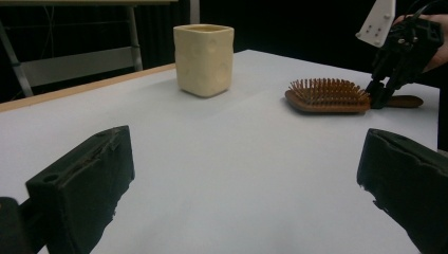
Q: 170 mm wide hole, the cream ceramic cup pass or not
A: yes
Q: At what distance from the camera does the cream ceramic cup appear?
A: 347 mm
Q: How much distance separates the camera from the brown wooden hairbrush located at x=321, y=95?
A: 361 mm
